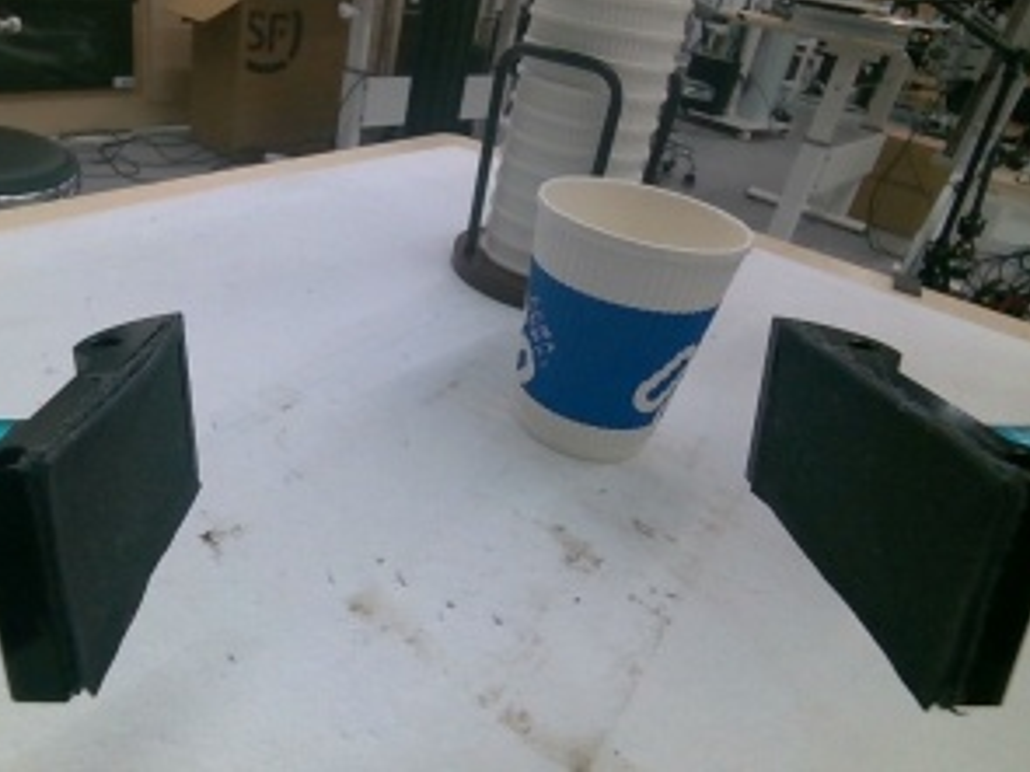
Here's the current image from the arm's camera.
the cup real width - 0.06 metres.
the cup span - 0.11 metres.
